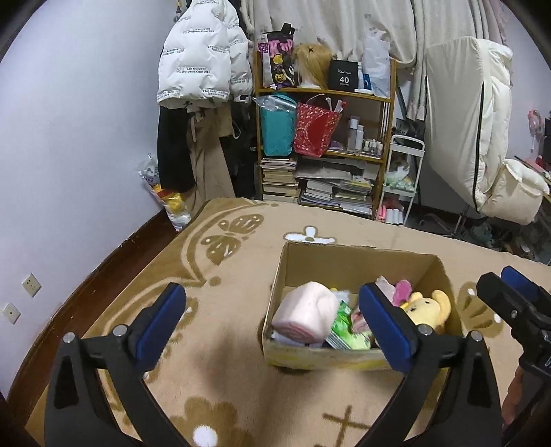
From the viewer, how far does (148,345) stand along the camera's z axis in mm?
61

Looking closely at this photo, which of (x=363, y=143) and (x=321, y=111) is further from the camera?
(x=363, y=143)

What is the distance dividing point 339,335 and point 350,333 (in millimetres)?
14

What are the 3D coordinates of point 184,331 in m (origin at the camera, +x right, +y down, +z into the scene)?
(-0.141, 0.172, 0.288)

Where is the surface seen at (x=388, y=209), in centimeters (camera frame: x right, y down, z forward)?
(70.5, -9.3, 114.9)

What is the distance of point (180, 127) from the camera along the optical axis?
2.948 feet

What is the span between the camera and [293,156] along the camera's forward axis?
111.2 cm

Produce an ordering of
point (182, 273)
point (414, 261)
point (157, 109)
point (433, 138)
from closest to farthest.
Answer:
point (414, 261) → point (182, 273) → point (433, 138) → point (157, 109)

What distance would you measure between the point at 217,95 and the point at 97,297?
1174 millimetres

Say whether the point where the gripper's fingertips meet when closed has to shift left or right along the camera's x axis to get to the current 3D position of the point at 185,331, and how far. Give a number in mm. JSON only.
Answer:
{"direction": "left", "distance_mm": 138}

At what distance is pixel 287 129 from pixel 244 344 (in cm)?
95.9

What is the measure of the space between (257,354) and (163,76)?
915 millimetres

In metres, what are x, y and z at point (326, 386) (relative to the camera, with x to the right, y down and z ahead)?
(0.075, 0.223, 0.222)

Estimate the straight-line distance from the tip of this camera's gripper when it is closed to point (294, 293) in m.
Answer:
0.10

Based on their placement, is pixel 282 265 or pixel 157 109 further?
pixel 157 109

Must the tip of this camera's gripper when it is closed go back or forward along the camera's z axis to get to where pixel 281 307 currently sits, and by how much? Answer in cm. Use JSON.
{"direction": "forward", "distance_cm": 9.2}

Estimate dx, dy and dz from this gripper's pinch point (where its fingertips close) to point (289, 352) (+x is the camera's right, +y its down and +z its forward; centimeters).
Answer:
(1.8, 9.7, 5.9)

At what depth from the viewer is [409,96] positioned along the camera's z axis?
90.6 centimetres

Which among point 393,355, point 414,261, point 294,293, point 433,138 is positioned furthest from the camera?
point 433,138

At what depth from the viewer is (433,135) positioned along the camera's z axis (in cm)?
75.5

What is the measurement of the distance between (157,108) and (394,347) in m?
1.37

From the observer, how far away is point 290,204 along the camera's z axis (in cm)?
61.1

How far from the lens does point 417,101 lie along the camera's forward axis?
82.5 centimetres

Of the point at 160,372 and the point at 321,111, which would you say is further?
the point at 321,111

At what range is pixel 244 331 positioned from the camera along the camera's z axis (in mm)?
296

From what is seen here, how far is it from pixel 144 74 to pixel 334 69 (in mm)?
1022

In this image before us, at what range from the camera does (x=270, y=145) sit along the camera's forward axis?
105.5cm
